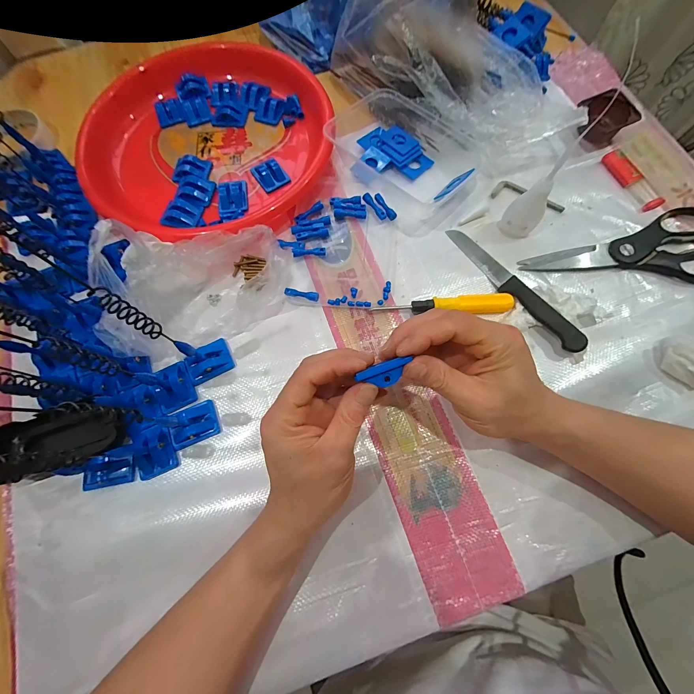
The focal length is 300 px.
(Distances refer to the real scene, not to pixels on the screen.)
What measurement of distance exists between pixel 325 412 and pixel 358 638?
18.0 centimetres

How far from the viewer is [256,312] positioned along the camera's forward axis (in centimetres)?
31.9

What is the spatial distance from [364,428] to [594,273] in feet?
0.956

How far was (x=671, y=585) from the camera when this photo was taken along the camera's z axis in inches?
32.90

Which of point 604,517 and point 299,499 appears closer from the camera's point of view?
point 299,499

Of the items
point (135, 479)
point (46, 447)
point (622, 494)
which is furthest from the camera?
point (46, 447)

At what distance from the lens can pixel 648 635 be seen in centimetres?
82.6

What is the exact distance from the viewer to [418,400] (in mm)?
289

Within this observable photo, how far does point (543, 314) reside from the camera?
0.293 metres

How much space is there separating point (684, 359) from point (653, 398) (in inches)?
1.65

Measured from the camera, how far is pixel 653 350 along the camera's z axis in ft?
0.952

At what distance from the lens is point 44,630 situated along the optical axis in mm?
245

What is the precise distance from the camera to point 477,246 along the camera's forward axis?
332 millimetres

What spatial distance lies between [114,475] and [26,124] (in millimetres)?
519

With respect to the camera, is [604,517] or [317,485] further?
[604,517]

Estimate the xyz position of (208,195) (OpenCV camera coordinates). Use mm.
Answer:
(-167, -183, 366)

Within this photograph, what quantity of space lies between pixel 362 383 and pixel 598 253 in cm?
30.5

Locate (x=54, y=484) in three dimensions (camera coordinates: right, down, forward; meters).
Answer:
(-0.266, 0.125, 0.276)

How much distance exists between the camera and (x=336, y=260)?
33.8 centimetres

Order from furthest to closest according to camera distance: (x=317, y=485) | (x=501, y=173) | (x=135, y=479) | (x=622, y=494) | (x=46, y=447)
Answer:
1. (x=501, y=173)
2. (x=46, y=447)
3. (x=135, y=479)
4. (x=622, y=494)
5. (x=317, y=485)

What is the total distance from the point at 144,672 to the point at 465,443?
276 millimetres

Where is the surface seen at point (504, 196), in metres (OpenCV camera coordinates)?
(0.186, -0.178, 0.359)

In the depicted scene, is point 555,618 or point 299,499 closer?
point 299,499
